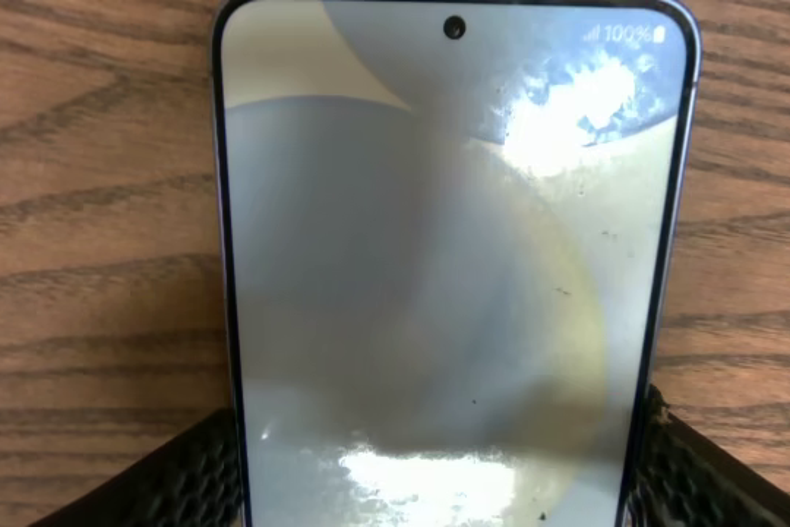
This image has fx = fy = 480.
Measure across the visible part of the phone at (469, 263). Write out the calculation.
Actual span ≈ 7.6 cm
Opposite edges: (224, 263), (666, 263)
Apparent span = 666 - 224 = 442 px
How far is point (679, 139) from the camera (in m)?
0.077
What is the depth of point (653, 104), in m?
0.074
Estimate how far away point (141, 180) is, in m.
0.084
